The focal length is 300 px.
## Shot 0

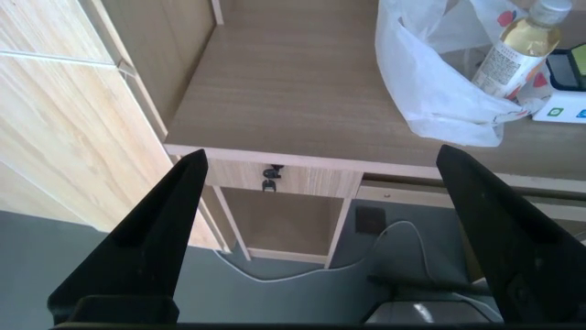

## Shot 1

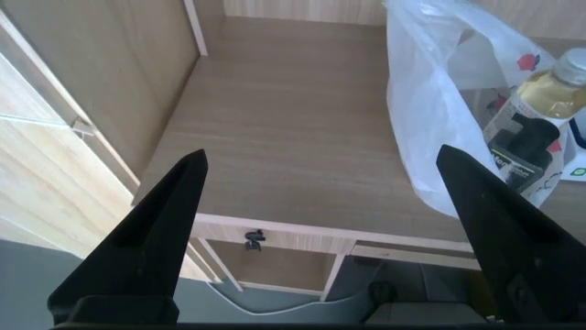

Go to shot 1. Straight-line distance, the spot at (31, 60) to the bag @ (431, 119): 0.41 meters.
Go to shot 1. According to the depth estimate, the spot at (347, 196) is 0.42 meters from the camera.
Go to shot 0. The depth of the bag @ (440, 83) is 0.39 meters.
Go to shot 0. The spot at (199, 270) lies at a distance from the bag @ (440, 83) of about 0.94 meters.
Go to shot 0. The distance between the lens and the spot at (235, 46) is 0.60 meters.
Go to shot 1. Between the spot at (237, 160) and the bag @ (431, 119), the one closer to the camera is the bag @ (431, 119).
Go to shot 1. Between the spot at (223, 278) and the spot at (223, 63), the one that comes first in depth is the spot at (223, 63).
